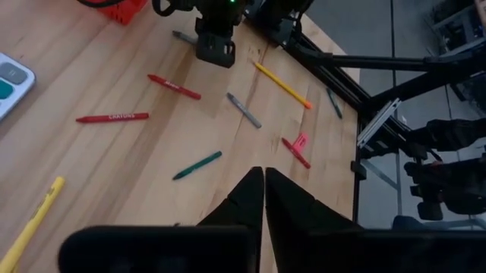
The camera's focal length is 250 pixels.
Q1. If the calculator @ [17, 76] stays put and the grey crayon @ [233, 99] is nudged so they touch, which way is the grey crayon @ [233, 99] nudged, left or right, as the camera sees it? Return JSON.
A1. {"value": "left"}

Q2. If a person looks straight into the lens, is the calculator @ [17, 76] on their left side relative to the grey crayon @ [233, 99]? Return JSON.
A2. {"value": "no"}

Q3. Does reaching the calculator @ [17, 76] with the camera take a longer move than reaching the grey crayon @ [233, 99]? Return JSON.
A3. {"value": "no"}

